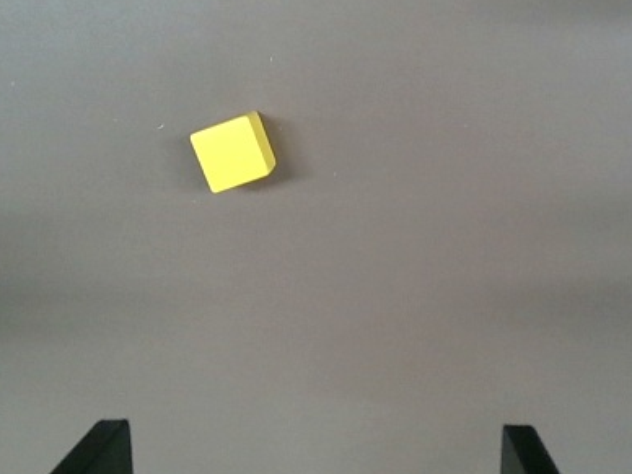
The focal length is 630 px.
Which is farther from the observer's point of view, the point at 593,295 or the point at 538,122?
the point at 593,295

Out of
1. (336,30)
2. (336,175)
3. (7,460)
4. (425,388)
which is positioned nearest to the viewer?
(336,30)

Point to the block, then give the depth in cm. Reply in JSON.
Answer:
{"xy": [237, 153], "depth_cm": 49.5}

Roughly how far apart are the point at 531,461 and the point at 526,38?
17.38 inches

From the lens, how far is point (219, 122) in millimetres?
541

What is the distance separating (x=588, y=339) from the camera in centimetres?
56.4

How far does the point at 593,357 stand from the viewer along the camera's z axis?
56.8 cm

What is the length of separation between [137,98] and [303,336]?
25.7 cm

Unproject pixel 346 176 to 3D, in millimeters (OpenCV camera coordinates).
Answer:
(27, -52, 543)

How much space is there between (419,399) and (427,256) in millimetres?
143

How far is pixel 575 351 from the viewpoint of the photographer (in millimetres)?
569

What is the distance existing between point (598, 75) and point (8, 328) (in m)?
0.579

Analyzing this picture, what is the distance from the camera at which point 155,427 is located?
2.088 feet

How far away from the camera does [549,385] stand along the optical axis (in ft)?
1.907

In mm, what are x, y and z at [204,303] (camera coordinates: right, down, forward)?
(-101, 61, 592)

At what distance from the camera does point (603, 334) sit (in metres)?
0.561

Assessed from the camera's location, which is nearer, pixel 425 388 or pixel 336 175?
pixel 336 175

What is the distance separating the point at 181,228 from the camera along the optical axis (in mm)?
573
